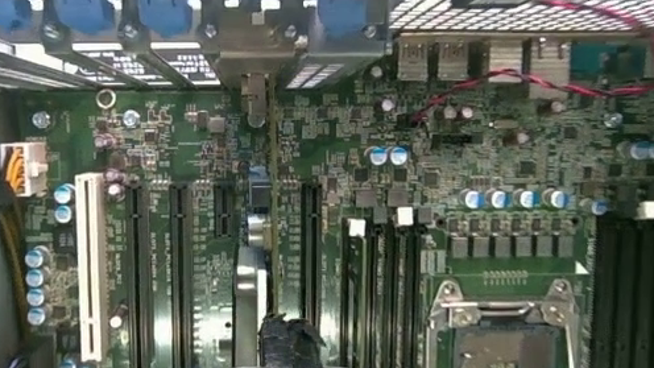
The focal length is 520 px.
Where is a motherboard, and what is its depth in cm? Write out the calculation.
Position in the image: (425, 230)
Endpoints: (26, 220), (596, 237)
Apparent span = sqrt((596 - 26)**2 + (237 - 220)**2) = 570 px
True span ~ 27.5 cm
Depth = focal length * true span / apparent span = 520 * 27.5 / 570 = 25.1 cm
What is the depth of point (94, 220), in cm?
23.5
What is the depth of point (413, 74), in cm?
22.8
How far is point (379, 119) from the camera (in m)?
0.244
